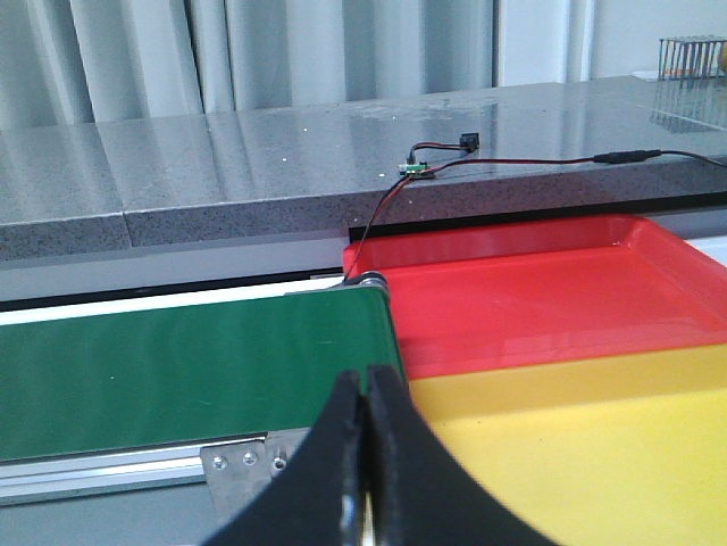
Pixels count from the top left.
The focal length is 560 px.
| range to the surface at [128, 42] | 46 inches |
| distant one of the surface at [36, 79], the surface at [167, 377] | the surface at [36, 79] |
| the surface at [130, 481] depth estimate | 11 inches |
